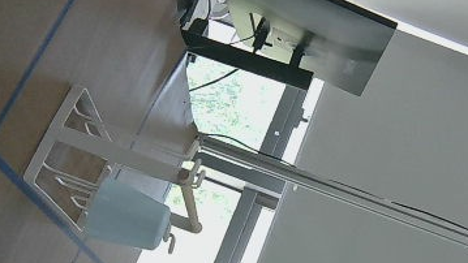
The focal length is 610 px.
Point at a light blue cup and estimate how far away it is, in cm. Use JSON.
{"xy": [125, 216], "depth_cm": 68.9}
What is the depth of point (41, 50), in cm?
62.5
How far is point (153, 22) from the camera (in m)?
0.909
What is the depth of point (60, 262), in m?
0.899
